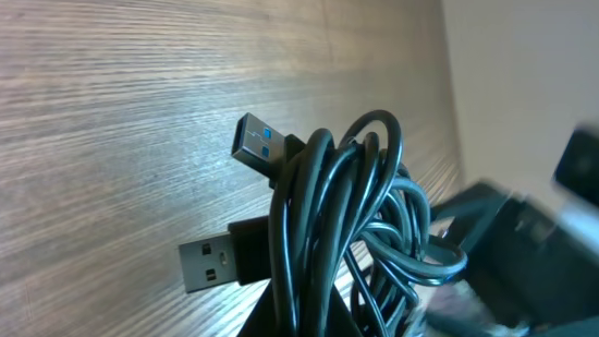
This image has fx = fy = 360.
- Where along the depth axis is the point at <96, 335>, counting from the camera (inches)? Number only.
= 7.6
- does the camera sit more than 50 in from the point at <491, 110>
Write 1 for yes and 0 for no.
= 0
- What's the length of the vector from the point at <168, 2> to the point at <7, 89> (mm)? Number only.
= 113
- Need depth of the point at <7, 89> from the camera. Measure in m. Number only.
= 0.169
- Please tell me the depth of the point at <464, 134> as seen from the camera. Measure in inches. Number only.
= 30.5
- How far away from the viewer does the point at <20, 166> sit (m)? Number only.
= 0.171
